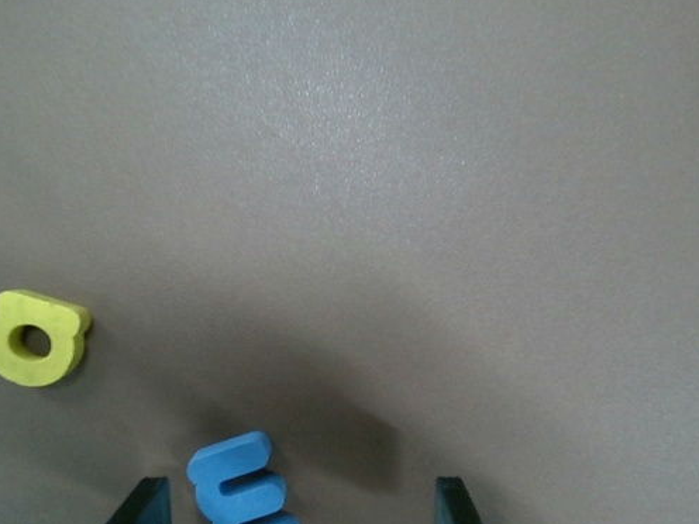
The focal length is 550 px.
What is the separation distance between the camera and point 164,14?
154 mm

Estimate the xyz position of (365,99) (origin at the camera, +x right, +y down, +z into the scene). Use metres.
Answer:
(0.005, -0.046, 0.159)

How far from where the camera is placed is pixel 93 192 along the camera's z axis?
155 mm

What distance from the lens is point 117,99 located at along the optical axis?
0.506 ft

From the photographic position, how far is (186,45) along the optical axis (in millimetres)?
155

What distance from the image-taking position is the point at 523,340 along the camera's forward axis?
16.5 cm

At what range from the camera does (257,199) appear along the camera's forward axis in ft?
0.518

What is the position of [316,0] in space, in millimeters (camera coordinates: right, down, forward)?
(-9, -73, 156)

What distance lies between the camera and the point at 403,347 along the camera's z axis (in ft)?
0.534

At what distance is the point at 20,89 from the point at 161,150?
4.2 cm

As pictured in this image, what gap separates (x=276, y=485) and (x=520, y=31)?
15.0 cm

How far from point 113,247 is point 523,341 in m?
0.124

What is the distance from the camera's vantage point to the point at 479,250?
0.163m

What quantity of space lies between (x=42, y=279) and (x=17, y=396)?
36 millimetres

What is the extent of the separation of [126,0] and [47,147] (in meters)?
0.046

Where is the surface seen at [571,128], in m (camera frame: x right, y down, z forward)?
(0.065, -0.039, 0.163)

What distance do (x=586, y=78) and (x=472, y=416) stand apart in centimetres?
10.5

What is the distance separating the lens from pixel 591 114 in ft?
0.534
